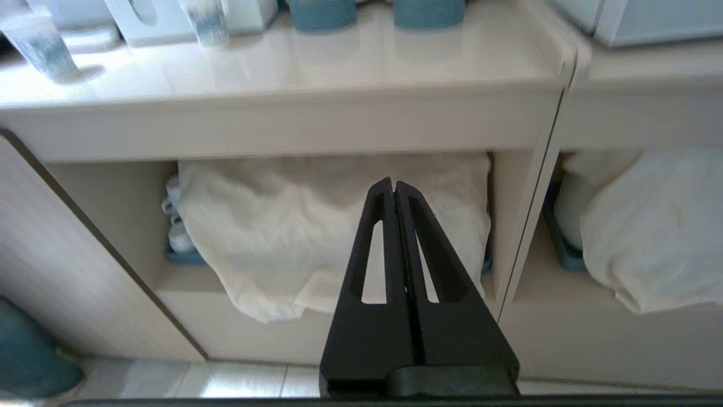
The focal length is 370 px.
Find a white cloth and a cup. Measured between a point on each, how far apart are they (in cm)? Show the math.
White cloth: pixel (269, 210), depth: about 81.9 cm
Cup: pixel (29, 29), depth: about 55.7 cm
Offset across the image: about 40.9 cm
Depth offset = 81.9 - 55.7 = 26.2 cm
Straight-line distance = sqrt(offset across the image^2 + depth offset^2) = sqrt(40.9^2 + 26.2^2) = 48.6 cm
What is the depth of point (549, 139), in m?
0.504
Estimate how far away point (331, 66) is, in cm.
52.9
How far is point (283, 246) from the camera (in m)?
0.843
